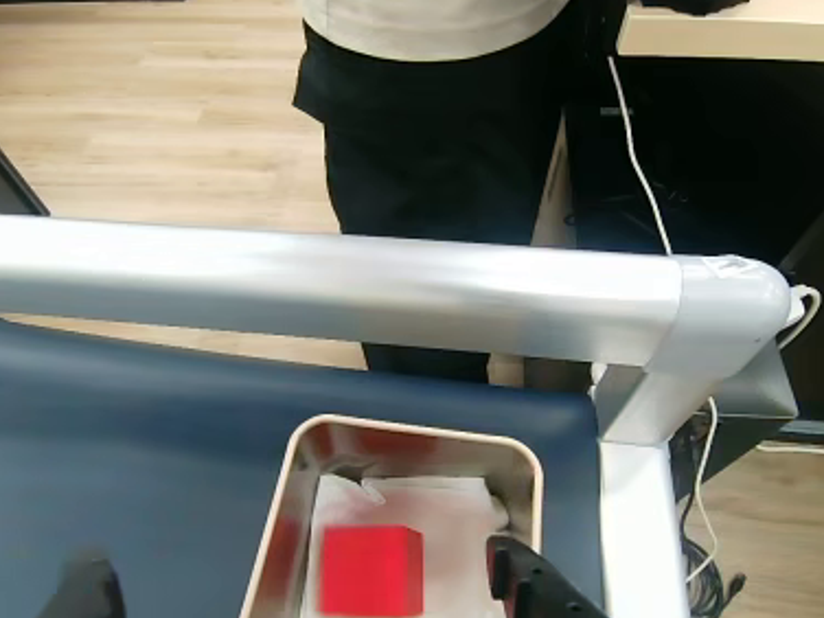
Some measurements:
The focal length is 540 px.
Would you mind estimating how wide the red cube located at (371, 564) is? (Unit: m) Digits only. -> 0.032
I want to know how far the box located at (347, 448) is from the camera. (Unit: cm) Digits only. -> 17.7
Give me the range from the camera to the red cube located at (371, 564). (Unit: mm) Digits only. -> 166
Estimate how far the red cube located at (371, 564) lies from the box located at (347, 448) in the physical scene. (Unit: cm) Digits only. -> 3.7
